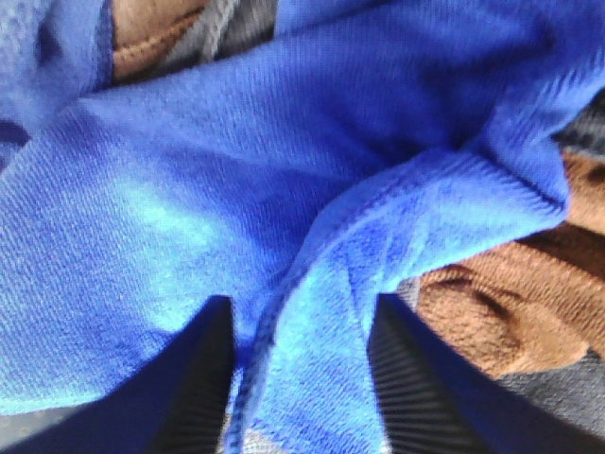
- What distance is the towel at (x=285, y=189) from the camera at? A rough figure will do.
- 15 centimetres
- Can you measure point (x=37, y=162) to the dark grey cloth at (x=558, y=398)? A rough figure will do.
- 19 centimetres
- Of point (x=325, y=65) and the dark grey cloth at (x=558, y=398), which has the smaller depth?
- Point (x=325, y=65)
- Between the brown cloth at (x=510, y=313) and point (x=37, y=162), what's closest to the camera?
- Point (x=37, y=162)
- How far off is point (x=137, y=375) from whoever took this picture? A rough figure will do.
- 8 centimetres
